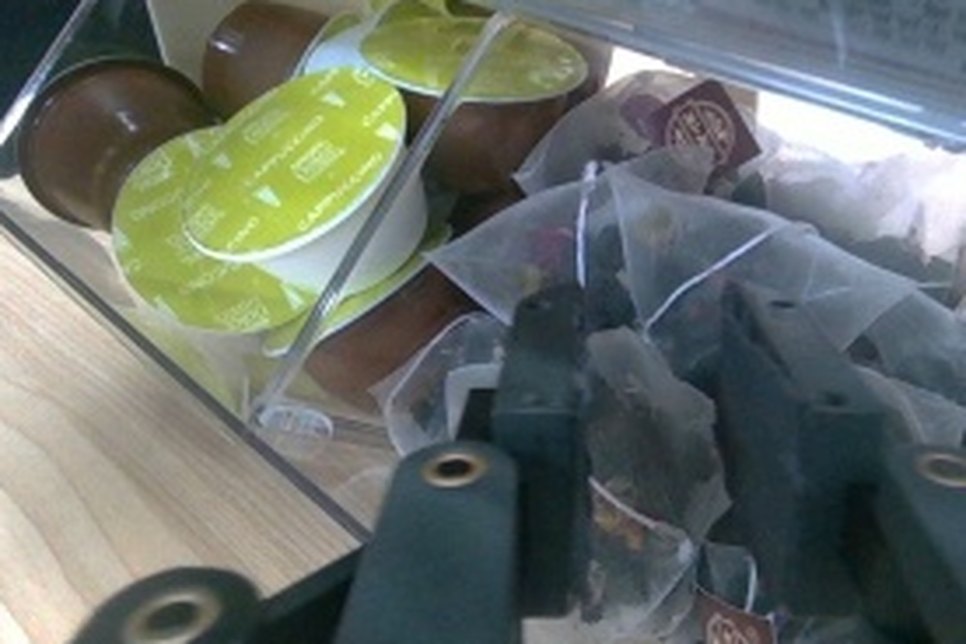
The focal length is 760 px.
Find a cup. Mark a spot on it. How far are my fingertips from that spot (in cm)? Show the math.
Where the fingertips would meet: pixel (650, 348), depth ~ 11.2 cm
Cup: pixel (120, 103), depth ~ 20.1 cm
Forward = object depth - fingertip depth = 20.1 - 11.2 = 8.9 cm
Right of the fingertips ~ -13.3 cm
Down from the fingertips ~ -6.0 cm
Total distance = sqrt(forward**2 + right**2 + down**2) = sqrt(8.9**2 + (-13.3)**2 + (-6.0)**2) = 17.1 cm
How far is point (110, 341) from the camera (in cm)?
26.3
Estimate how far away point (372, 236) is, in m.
0.149
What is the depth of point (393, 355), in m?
0.164
